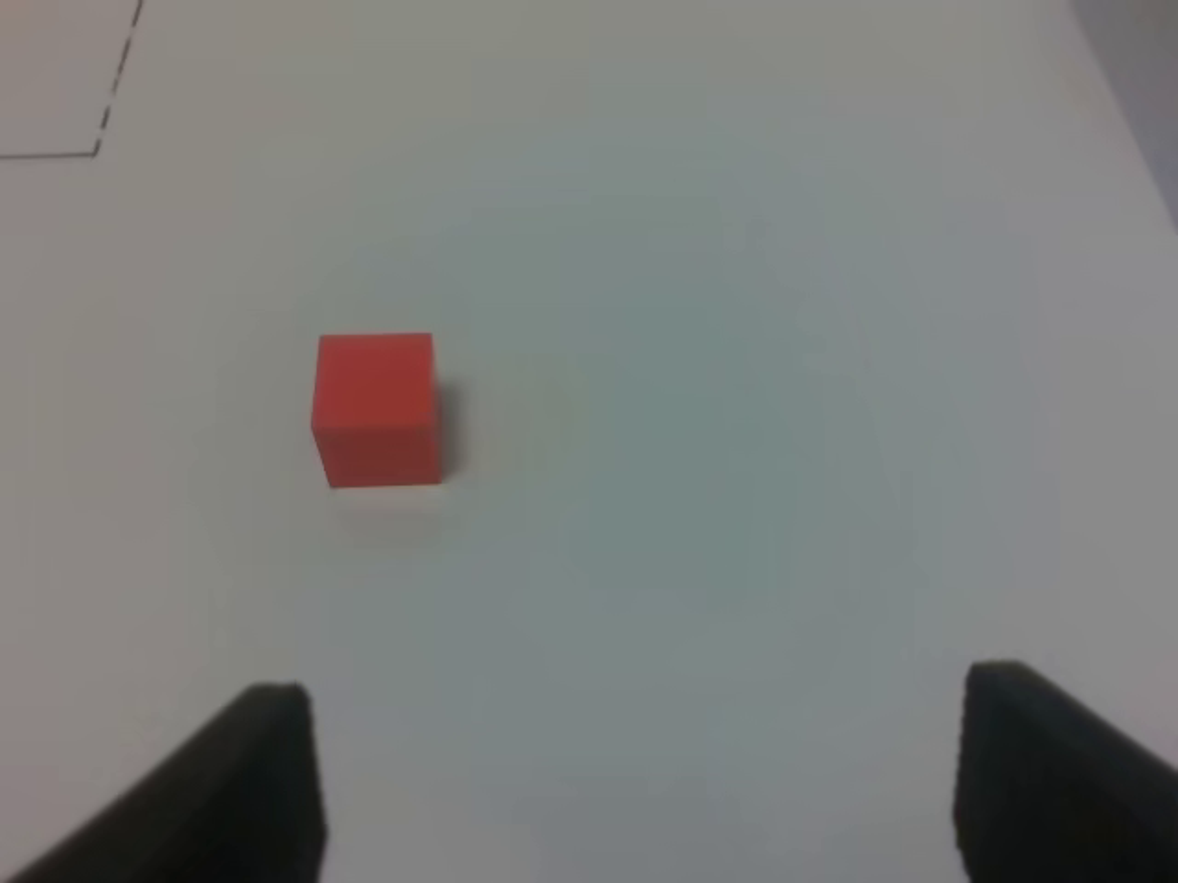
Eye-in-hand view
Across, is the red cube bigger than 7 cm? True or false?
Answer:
False.
